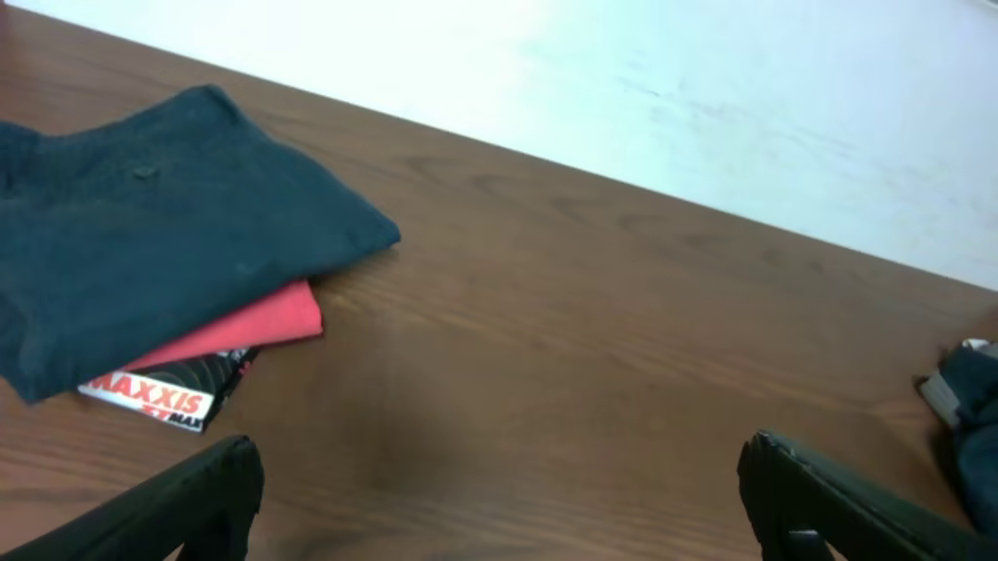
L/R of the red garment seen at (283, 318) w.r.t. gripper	left
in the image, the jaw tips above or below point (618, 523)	above
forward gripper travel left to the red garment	26 cm
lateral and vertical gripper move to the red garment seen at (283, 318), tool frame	17 cm left, then 12 cm down
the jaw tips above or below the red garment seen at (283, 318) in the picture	below
